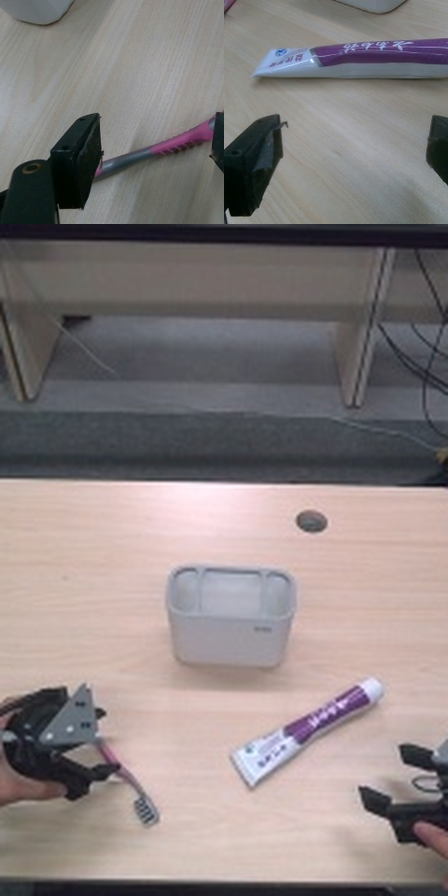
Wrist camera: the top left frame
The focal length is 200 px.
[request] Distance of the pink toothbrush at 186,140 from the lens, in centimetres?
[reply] 11.5 cm
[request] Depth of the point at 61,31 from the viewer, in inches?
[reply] 7.4 in
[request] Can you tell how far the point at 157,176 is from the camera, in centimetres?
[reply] 12.0 cm
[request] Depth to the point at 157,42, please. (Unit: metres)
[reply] 0.152 m
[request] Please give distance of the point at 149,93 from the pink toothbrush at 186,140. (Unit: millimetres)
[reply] 43 mm
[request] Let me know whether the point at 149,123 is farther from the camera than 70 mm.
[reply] yes
